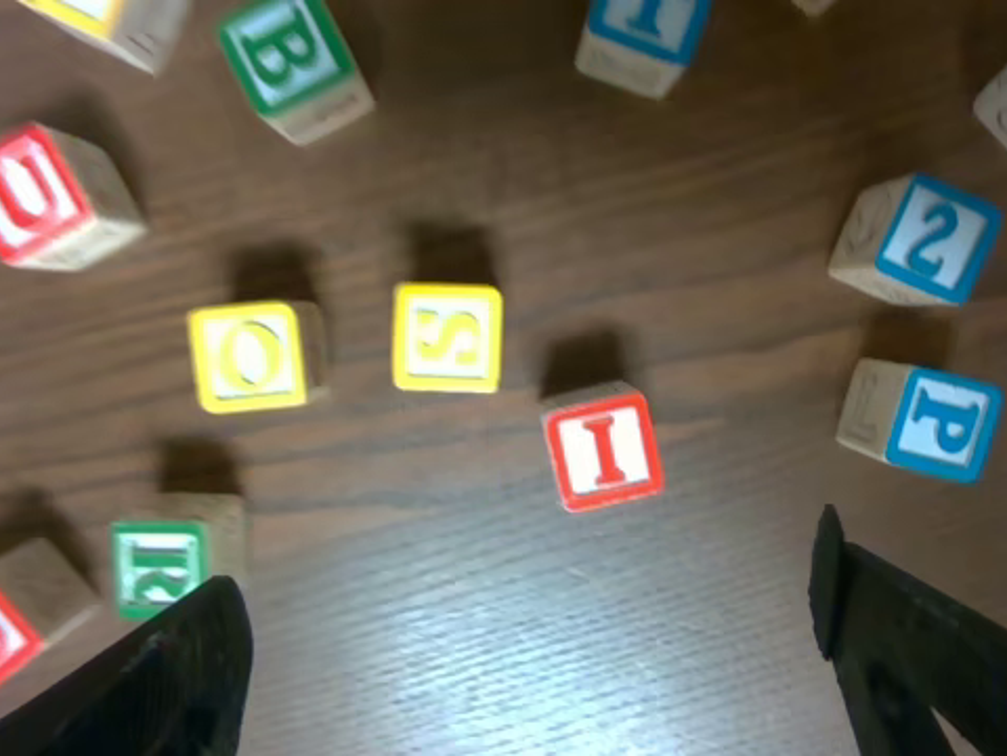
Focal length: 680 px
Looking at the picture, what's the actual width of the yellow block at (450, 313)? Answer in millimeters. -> 30mm
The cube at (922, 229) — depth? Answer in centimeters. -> 19.5cm
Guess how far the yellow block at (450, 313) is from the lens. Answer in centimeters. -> 19.5cm
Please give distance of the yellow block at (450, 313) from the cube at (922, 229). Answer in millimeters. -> 138mm
